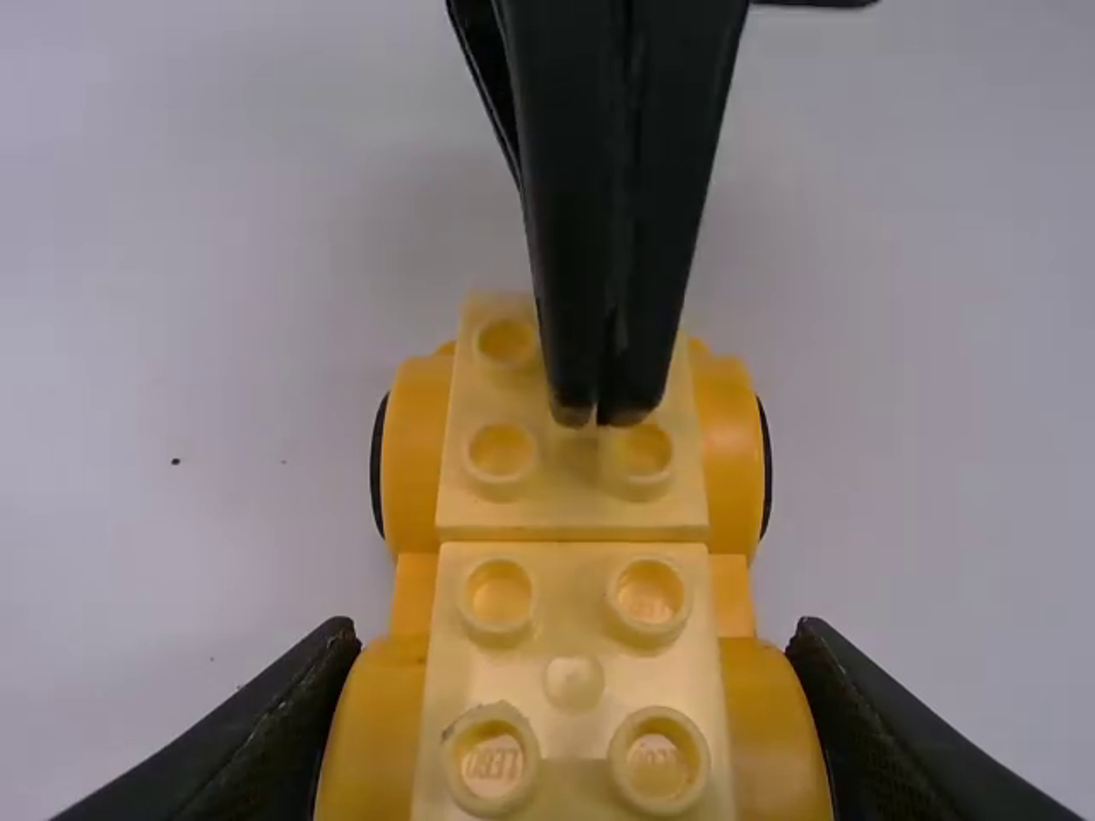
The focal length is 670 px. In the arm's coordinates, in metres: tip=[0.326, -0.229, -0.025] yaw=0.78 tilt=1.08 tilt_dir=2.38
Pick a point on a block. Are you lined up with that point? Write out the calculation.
Block: pixel (575, 705)
Where the gripper would land if it went straight down: (565, 659)
Error right in the image ~ 0.003 m
Error up in the image ~ -0.011 m
Image right, in the arm's axes = (cos(yaw), sin(yaw)) = (cos(0.78), sin(0.78)) = (0.711, 0.703)
Image up, in the arm's axes = (-sin(yaw), cos(yaw)) = (-0.703, 0.711)
Move = error right * image right + error up * image up = 0.003 * (0.711, 0.703) + (-0.011) * (-0.703, 0.711) = (0.010, -0.006) m
New position = tip + move = (0.326, -0.229) + (0.010, -0.006) = (0.336, -0.235) m
Distance to move = sqrt(0.010**2 + (-0.006)**2) = 0.012 m
Lined up (within 0.02 m)? 0.012 < 0.02, so yes
